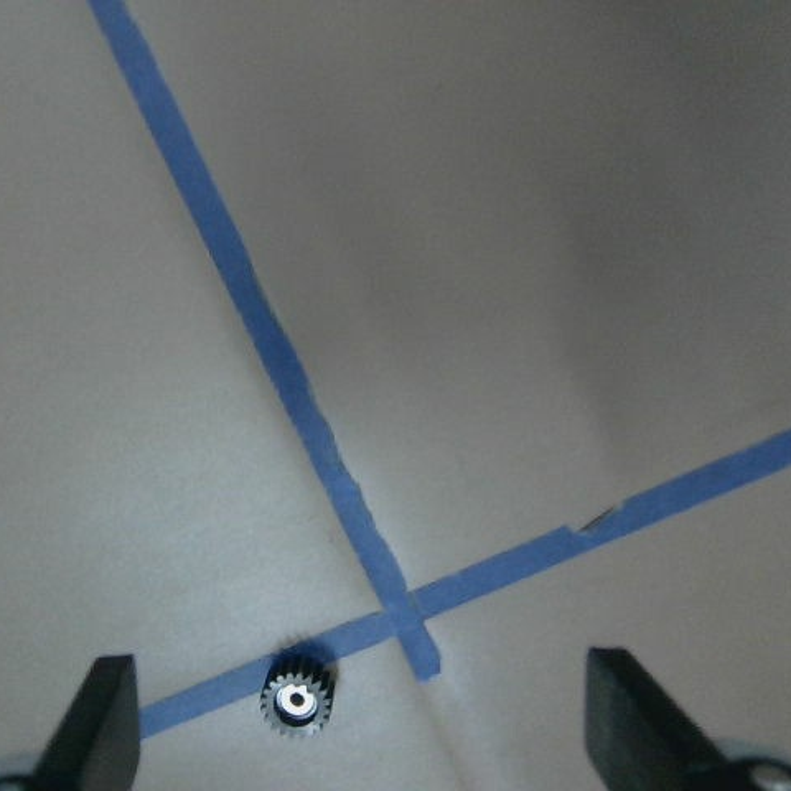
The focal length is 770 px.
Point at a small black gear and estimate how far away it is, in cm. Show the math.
Position in the image: (299, 688)
Edge pixels: (297, 656), (297, 734)
Size in pixels = 734 − 656 = 78 px
Real size ≈ 2.5 cm
Distance from the camera = focal length × real size ÷ size in pixels = 770 × 2.5 ÷ 78 = 24.7 cm
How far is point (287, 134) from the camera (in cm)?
20.6
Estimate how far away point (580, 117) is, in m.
0.199
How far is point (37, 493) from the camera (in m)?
0.233
